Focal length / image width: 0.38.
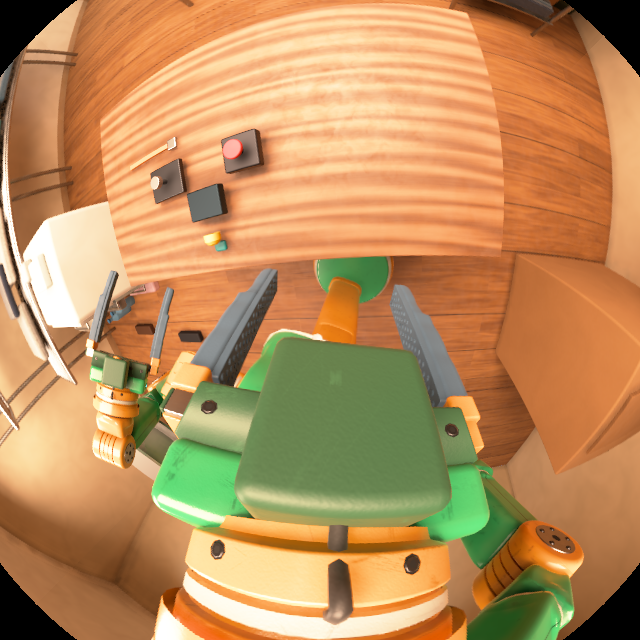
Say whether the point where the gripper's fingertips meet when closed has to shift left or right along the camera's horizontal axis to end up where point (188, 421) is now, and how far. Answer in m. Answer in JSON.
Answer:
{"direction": "left", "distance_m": 0.044}

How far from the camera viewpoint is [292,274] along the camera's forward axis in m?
1.408

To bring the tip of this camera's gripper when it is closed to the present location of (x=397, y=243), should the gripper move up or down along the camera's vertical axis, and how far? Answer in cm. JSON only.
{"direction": "up", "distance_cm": 15.2}

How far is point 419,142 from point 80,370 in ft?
10.411

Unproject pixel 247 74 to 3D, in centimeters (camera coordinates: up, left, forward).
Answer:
(59.1, 17.4, 34.8)

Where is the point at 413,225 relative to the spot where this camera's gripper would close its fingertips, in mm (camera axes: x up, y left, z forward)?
(190, -200, 322)

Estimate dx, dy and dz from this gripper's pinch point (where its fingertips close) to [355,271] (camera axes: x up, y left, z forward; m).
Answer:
(0.208, -0.158, 0.962)

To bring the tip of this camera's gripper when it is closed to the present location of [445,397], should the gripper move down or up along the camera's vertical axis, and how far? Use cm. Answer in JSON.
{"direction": "down", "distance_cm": 5.2}

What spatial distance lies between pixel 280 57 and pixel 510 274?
1538 millimetres

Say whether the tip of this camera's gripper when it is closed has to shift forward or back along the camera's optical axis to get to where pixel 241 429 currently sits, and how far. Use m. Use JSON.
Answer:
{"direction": "back", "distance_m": 0.113}

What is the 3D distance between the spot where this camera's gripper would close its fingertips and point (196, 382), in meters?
0.117

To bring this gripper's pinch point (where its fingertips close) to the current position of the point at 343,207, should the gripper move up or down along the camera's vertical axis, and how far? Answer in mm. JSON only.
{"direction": "up", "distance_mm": 228}

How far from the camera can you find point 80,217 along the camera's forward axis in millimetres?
697

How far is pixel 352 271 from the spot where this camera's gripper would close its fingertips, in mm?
998

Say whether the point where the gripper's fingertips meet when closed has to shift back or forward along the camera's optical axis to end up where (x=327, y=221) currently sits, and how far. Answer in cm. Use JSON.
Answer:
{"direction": "forward", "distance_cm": 35.4}

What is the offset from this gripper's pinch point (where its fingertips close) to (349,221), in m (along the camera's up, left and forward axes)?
(0.199, -0.056, 0.345)

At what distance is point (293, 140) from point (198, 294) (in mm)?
1439

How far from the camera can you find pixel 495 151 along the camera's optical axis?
13.90 inches

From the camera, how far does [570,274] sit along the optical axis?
2.417 feet

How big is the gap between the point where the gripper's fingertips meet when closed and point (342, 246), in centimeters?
40.7
